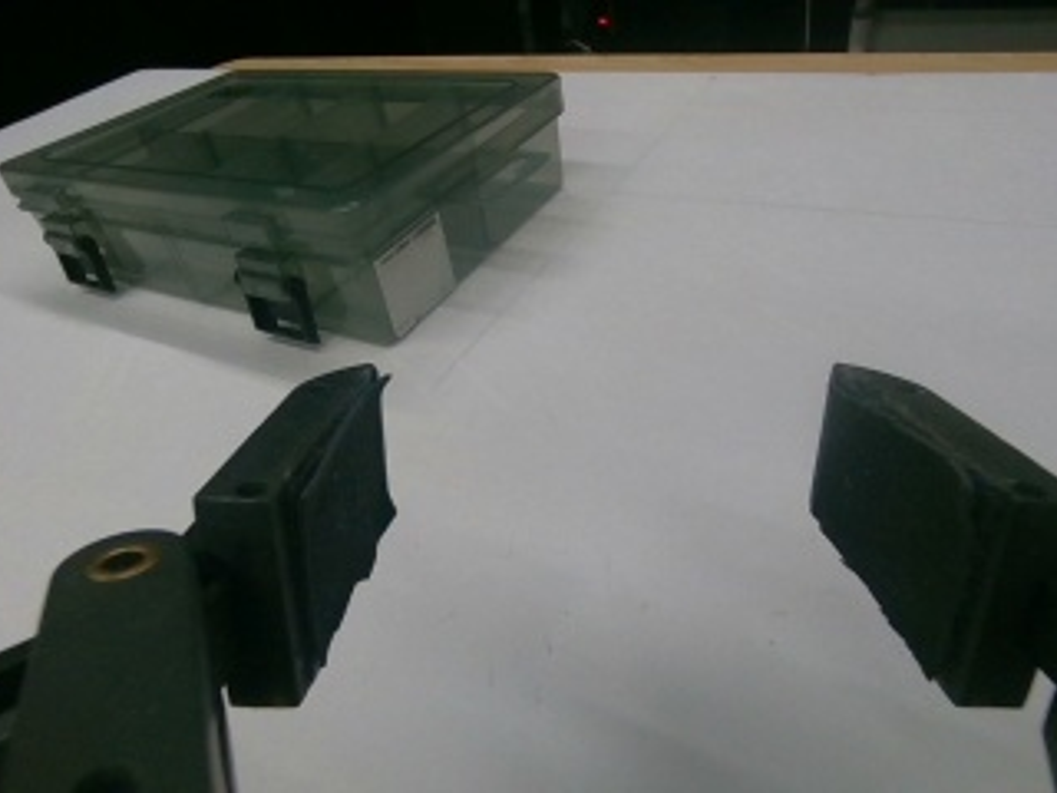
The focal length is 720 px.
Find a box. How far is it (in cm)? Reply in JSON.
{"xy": [298, 196], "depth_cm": 21.6}
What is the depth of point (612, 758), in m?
0.131
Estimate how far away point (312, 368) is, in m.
0.236
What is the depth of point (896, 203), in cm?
26.8
